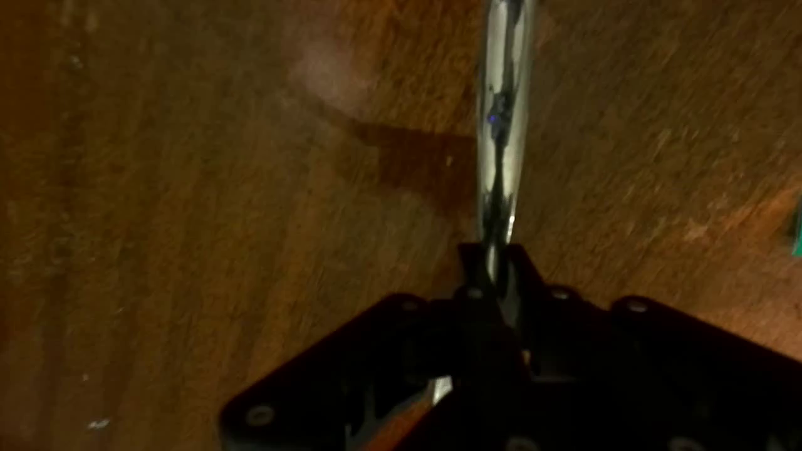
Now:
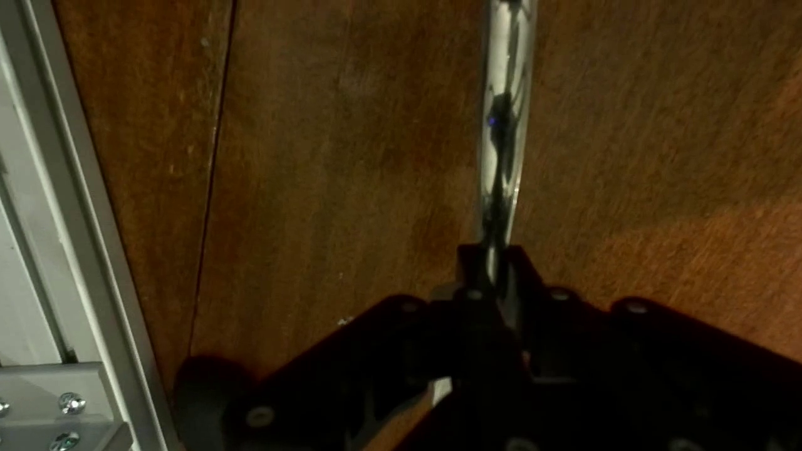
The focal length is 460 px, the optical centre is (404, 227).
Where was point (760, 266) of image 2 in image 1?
hidden
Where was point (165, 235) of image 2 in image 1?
out of view
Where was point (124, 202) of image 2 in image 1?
out of view
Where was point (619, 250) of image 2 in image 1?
hidden
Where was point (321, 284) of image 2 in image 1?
[56, 386]
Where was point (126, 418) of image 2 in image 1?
out of view
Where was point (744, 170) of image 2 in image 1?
hidden
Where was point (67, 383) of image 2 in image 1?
out of view
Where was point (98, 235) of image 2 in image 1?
out of view
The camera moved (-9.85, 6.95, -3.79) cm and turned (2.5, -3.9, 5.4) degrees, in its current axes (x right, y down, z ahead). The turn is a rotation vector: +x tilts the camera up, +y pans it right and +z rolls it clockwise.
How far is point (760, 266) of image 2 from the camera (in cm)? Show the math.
Same point in image 1: hidden, so can't triangulate
Depth by eye ≈ 27.4 cm
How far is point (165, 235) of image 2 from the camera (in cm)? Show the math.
Same point in image 1: out of view, so can't triangulate
Depth by eye ≈ 26.0 cm
